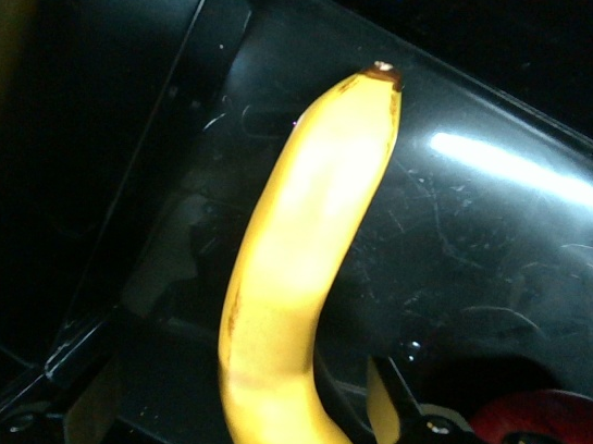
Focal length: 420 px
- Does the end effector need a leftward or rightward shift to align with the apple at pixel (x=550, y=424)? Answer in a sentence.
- Relative to the end effector, the apple at pixel (x=550, y=424) falls on the right.
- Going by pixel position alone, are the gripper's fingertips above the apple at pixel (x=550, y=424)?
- Yes.
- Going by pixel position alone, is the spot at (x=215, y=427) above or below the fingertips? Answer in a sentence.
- In the frame, the spot at (x=215, y=427) is below the fingertips.
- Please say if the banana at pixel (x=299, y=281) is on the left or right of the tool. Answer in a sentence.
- The side of the gripper that the banana at pixel (x=299, y=281) is on is the right.
